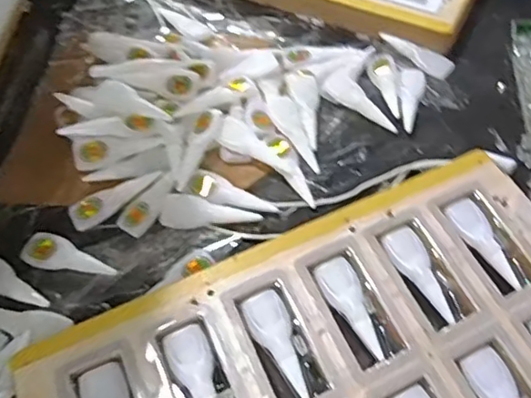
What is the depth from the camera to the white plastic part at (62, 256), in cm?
49.9
